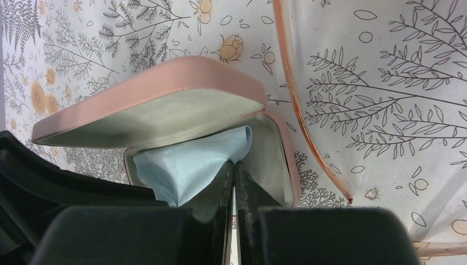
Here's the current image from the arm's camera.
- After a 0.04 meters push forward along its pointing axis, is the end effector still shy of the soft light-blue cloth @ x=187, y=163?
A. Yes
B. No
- B.
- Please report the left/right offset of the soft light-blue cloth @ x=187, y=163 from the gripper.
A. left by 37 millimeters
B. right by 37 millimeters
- A.
